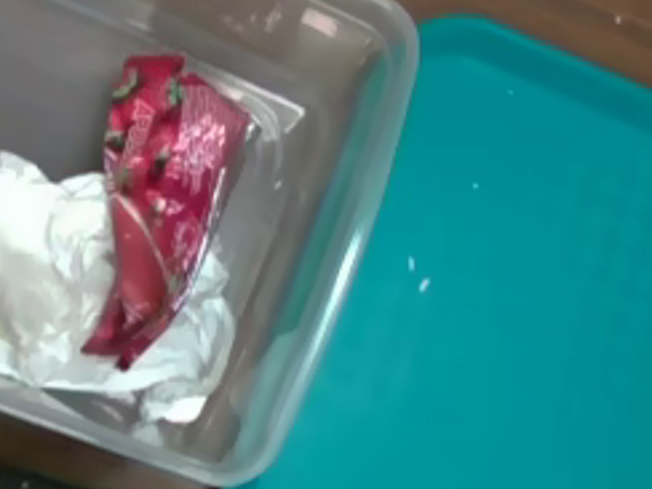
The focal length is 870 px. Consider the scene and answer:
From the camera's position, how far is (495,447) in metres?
0.419

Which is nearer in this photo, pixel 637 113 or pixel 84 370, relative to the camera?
pixel 84 370

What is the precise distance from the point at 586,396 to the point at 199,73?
24.1cm

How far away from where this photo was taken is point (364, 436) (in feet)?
1.321

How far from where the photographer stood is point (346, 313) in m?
0.408

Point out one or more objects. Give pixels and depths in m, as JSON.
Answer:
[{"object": "teal tray", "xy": [610, 362], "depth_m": 0.441}]

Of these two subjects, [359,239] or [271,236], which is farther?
[271,236]

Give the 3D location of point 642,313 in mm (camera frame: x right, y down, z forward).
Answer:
(154, 35, 449)

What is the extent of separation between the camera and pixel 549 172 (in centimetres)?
44.6

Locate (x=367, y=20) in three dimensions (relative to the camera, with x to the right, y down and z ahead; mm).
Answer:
(13, -80, 323)

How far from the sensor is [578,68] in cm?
44.5

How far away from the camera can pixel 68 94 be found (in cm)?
38.5

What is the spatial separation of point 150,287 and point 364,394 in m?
0.124

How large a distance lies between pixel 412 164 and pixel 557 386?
0.127 metres

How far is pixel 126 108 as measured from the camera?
366mm

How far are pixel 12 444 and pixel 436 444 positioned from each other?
0.195 m

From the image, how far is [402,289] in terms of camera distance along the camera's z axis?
1.369 feet

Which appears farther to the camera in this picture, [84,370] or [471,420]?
[471,420]
